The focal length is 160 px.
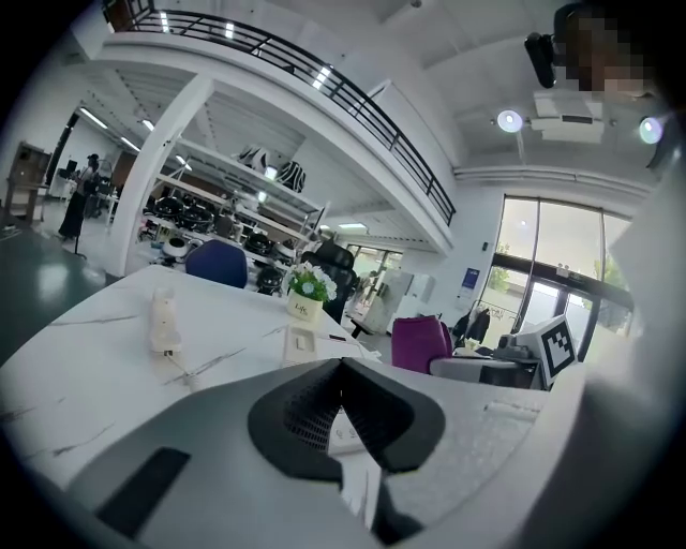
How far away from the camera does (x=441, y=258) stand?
141.09 inches

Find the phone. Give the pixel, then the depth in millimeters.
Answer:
[301, 346], 265 millimeters

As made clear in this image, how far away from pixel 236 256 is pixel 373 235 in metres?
4.824

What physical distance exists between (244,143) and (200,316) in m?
3.788

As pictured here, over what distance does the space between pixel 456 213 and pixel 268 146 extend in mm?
4558

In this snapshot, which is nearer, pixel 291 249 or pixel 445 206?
pixel 291 249

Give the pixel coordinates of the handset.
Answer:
(164, 321)

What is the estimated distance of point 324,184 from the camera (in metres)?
3.274

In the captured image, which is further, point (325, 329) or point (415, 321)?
point (325, 329)

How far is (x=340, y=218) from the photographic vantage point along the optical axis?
446.3 centimetres

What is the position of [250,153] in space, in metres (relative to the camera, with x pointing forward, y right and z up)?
(1.406, -0.992, 1.357)

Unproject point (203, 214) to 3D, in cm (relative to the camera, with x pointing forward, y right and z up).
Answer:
(136.5, -146.0, 65.5)

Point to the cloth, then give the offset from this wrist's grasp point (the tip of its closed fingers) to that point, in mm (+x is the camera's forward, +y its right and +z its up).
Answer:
[480, 324], offset (2423, 2761, -897)

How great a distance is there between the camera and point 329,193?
3601mm

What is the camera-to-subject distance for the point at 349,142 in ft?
5.642

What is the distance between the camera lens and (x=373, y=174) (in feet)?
6.611

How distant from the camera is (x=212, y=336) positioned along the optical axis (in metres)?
0.259

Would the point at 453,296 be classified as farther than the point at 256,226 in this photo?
No

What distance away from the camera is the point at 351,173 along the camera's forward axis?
252.6cm

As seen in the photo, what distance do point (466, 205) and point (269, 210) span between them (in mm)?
6521
